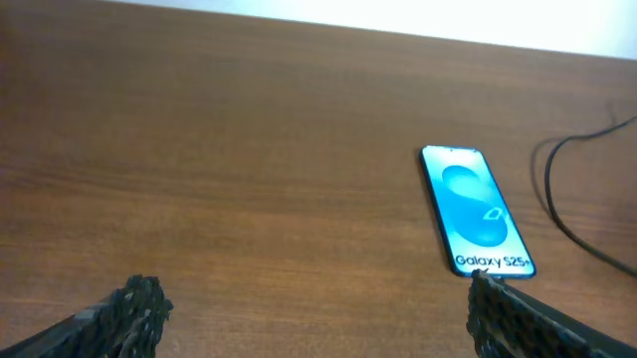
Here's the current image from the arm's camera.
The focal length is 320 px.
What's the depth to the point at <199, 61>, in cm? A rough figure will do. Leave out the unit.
46
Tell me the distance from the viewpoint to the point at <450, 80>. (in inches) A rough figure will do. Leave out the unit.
20
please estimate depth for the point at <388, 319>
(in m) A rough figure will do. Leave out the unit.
0.25
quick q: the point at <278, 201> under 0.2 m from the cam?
no
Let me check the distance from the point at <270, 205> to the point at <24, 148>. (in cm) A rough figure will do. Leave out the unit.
26
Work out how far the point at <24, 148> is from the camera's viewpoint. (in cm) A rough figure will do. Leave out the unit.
32
